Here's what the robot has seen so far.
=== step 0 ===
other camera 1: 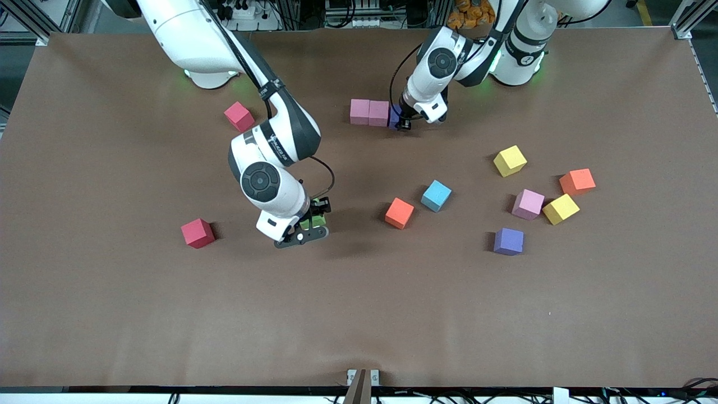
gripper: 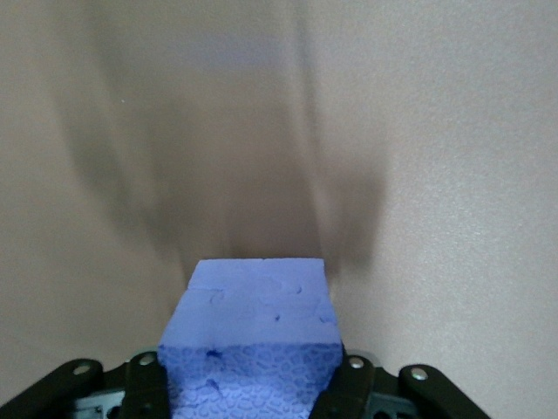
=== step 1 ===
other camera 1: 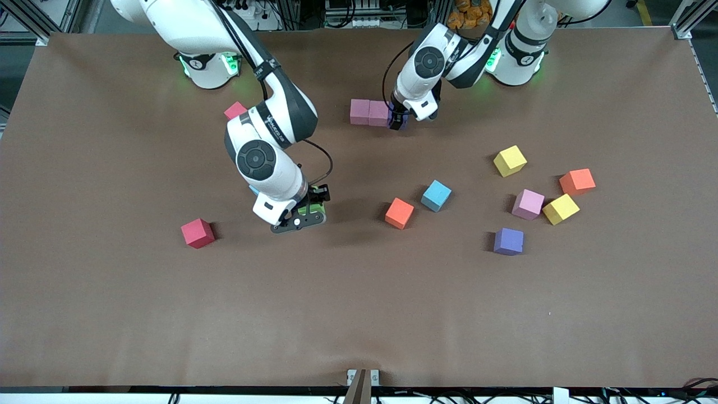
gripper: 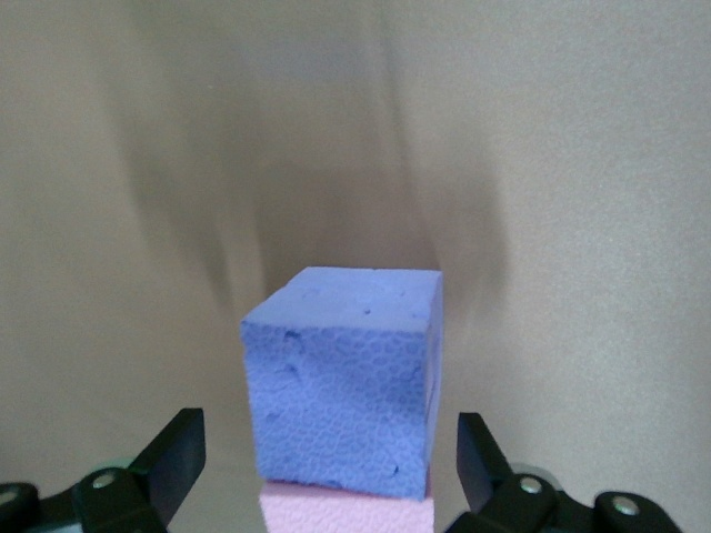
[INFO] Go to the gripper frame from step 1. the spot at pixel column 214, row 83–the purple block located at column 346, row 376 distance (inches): 5.0
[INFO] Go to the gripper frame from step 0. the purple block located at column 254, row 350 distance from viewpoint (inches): 4.1
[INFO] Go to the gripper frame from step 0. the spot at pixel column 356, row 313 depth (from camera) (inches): 6.5
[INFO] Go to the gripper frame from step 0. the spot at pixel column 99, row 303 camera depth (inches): 7.7
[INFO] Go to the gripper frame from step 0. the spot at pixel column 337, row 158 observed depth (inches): 5.5
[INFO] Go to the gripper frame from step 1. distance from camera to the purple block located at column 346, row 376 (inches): 5.0
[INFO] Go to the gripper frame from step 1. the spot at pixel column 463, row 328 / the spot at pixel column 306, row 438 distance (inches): 3.2
